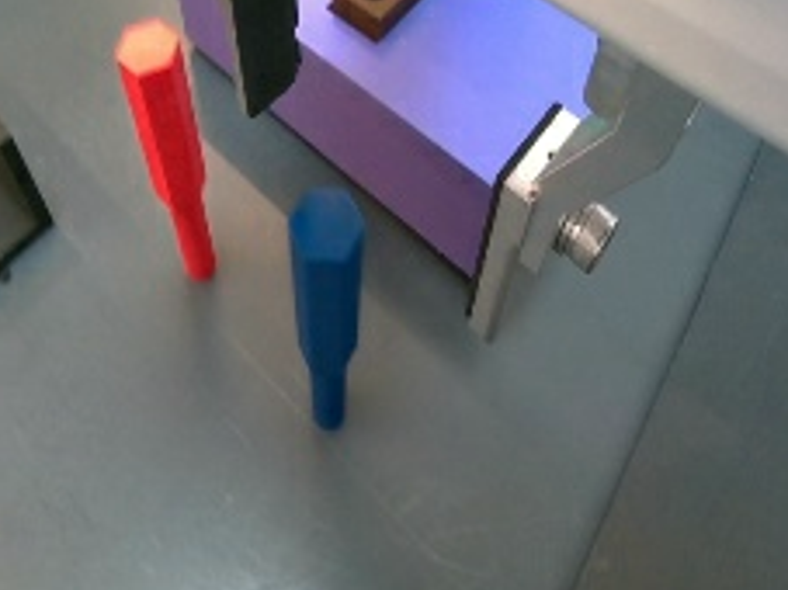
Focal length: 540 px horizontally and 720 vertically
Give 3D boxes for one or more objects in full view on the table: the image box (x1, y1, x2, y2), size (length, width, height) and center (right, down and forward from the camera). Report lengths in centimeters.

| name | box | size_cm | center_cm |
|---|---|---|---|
| blue hexagonal peg | [288, 187, 364, 430] | [2.1, 2.0, 10.0] | [-2.5, 1.2, 19.8] |

